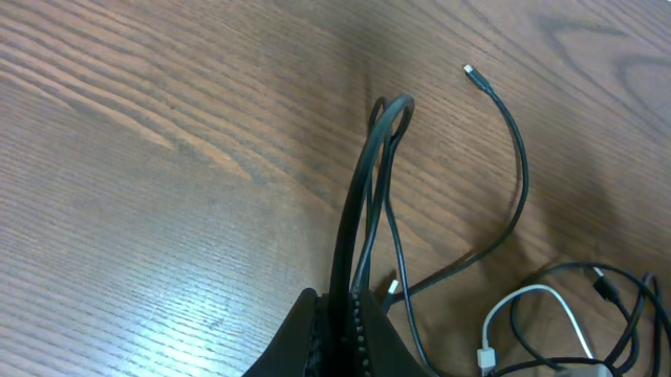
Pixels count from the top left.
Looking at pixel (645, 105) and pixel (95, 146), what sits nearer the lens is pixel (95, 146).
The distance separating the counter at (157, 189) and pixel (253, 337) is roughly 0.131 m.
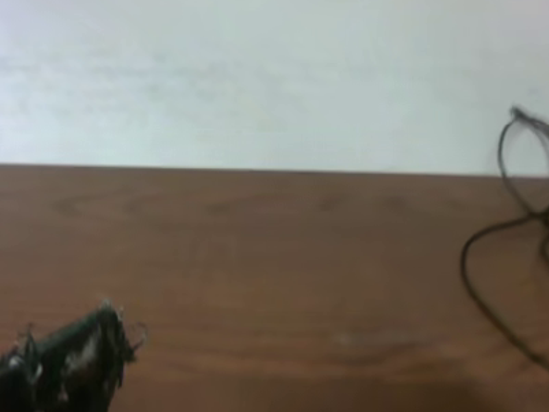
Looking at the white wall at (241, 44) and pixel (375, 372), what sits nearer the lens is pixel (375, 372).
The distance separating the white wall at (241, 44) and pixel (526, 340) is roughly 0.461 m.
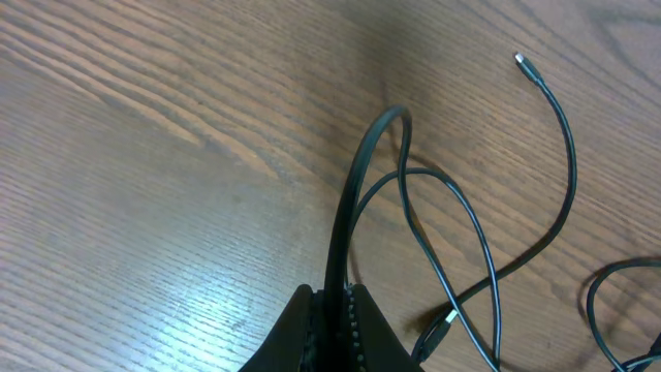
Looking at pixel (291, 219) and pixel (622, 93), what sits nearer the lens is pixel (291, 219).
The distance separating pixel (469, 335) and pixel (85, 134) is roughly 0.324 m.
